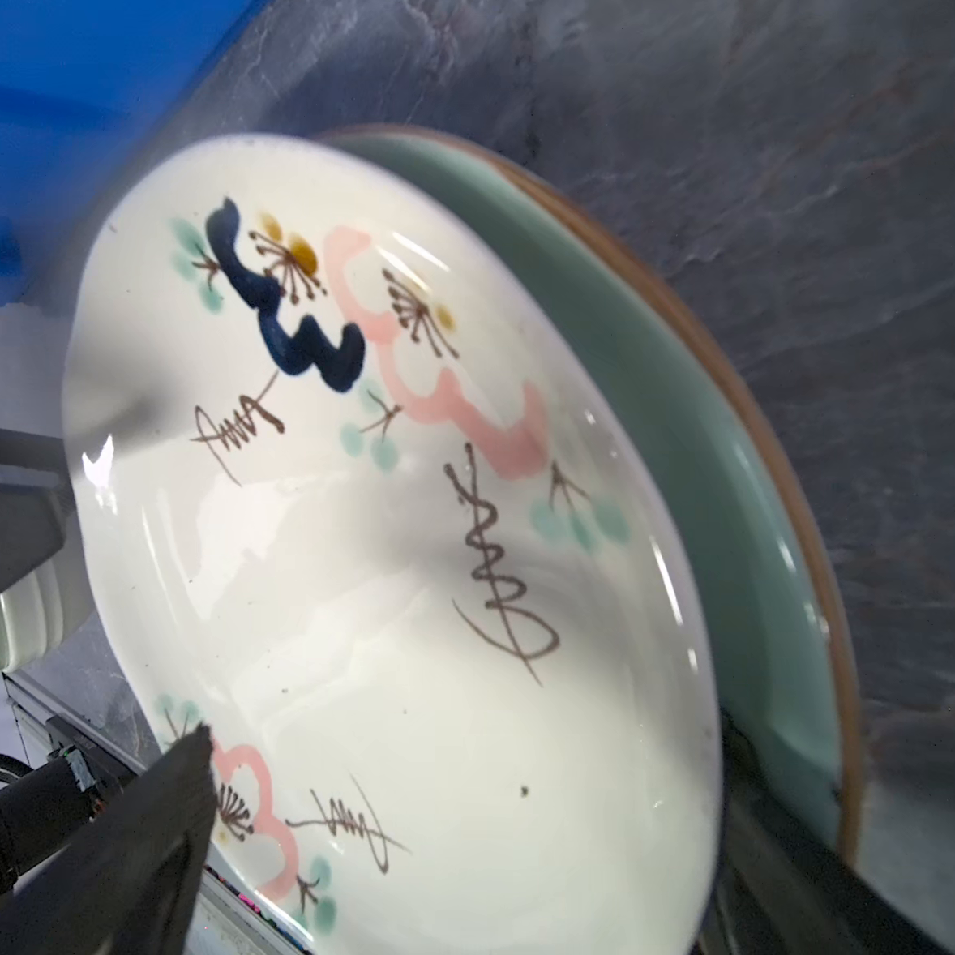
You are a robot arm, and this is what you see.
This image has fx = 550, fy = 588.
Compared with the fingertips, the plate at pixel (383,553) sits off to the side by 0.5 inches to the left.
The plate at pixel (383,553) sits 5.2 inches from the camera.
